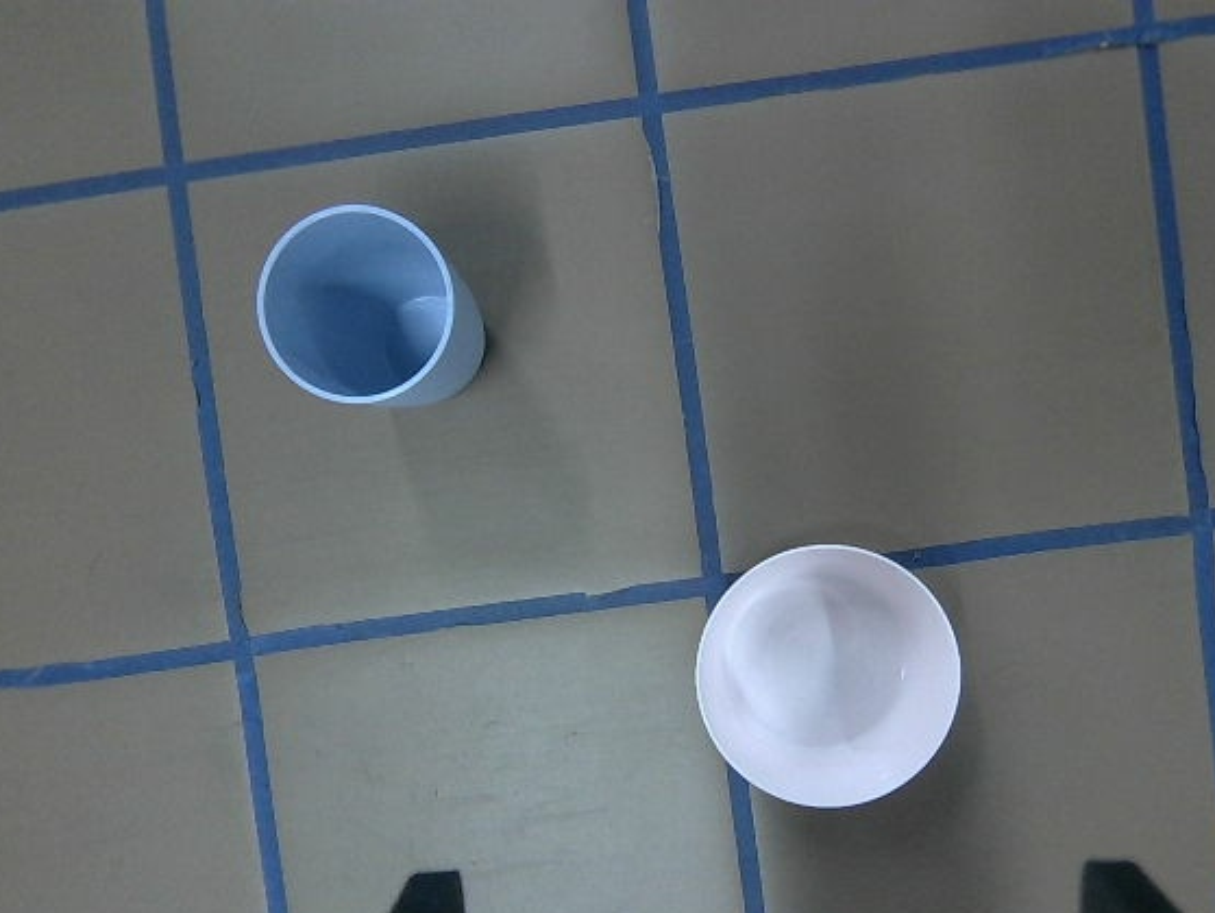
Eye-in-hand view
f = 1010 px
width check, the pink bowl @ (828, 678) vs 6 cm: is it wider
yep
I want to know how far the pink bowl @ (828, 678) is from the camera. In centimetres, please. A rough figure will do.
50 cm
